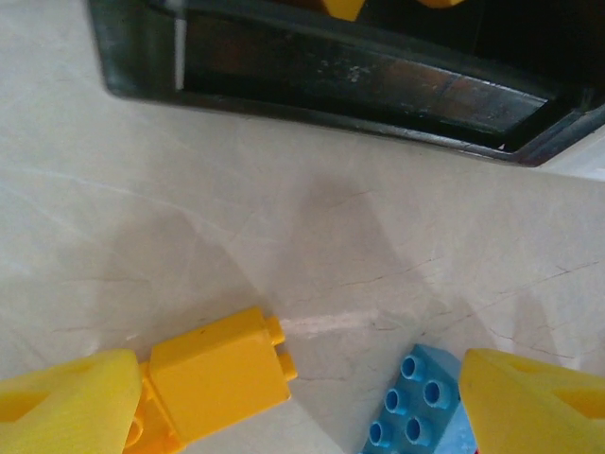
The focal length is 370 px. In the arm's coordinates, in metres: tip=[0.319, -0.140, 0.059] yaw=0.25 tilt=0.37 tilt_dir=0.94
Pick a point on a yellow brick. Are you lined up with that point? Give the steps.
Yellow brick: pixel (217, 374)
Going straight down, the gripper lands at: (265, 302)
Gap right in the picture ~ -0.019 m
Gap up in the picture ~ -0.017 m
Picture right, in the arm's axes = (cos(yaw), sin(yaw)) = (cos(0.25), sin(0.25)) = (0.969, 0.247)
Picture up, in the arm's axes = (-sin(yaw), cos(yaw)) = (-0.247, 0.969)
Move = gap right * picture right + gap up * picture up = -0.019 * (0.969, 0.247) + (-0.017) * (-0.247, 0.969) = (-0.014, -0.021) m
New position = tip + move = (0.319, -0.140) + (-0.014, -0.021) = (0.305, -0.161) m
Length of the move = sqrt((-0.014)**2 + (-0.021)**2) = 0.025 m
Lined up (within 0.02 m)? 0.025 >= 0.02, so no
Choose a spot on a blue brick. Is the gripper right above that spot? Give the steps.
Blue brick: pixel (416, 416)
Going straight down, the gripper lands at: (265, 302)
Gap right in the picture ~ 0.053 m
Gap up in the picture ~ -0.047 m
Picture right, in the arm's axes = (cos(yaw), sin(yaw)) = (cos(0.25), sin(0.25)) = (0.969, 0.247)
Picture up, in the arm's axes = (-sin(yaw), cos(yaw)) = (-0.247, 0.969)
Move = gap right * picture right + gap up * picture up = 0.053 * (0.969, 0.247) + (-0.047) * (-0.247, 0.969) = (0.063, -0.032) m
New position = tip + move = (0.319, -0.140) + (0.063, -0.032) = (0.382, -0.172) m
Length of the move = sqrt(0.063**2 + (-0.032)**2) = 0.071 m
Lined up (within 0.02 m)? 0.071 >= 0.02, so no
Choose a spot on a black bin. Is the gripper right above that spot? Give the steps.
Black bin: pixel (330, 85)
Going straight down, the gripper lands at: (265, 302)
Gap right in the picture ~ 0.008 m
Gap up in the picture ~ 0.067 m
Picture right, in the arm's axes = (cos(yaw), sin(yaw)) = (cos(0.25), sin(0.25)) = (0.969, 0.247)
Picture up, in the arm's axes = (-sin(yaw), cos(yaw)) = (-0.247, 0.969)
Move = gap right * picture right + gap up * picture up = 0.008 * (0.969, 0.247) + 0.067 * (-0.247, 0.969) = (-0.009, 0.067) m
New position = tip + move = (0.319, -0.140) + (-0.009, 0.067) = (0.310, -0.073) m
Length of the move = sqrt((-0.009)**2 + 0.067**2) = 0.068 m
Lined up (within 0.02 m)? 0.068 >= 0.02, so no
